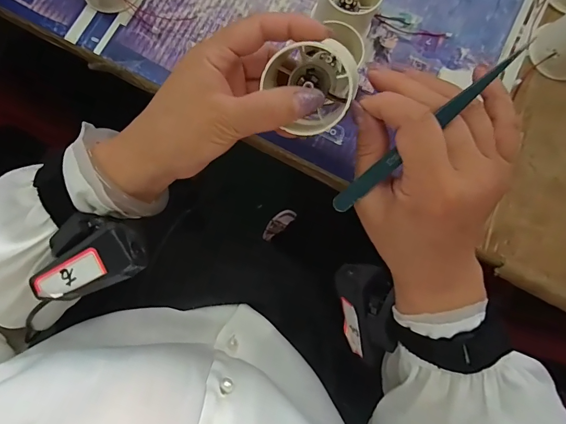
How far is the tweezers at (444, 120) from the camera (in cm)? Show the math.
Opposite edges: (335, 208), (528, 46)
Physical span parallel to the image plane ≈ 13.8 cm
Apparent span = √((528 - 335)² + (208 - 46)²) = 252 px
Focal length ≈ 380 px
Depth = focal length · physical span / apparent span = 380 · 13.8 / 252 = 20.8 cm
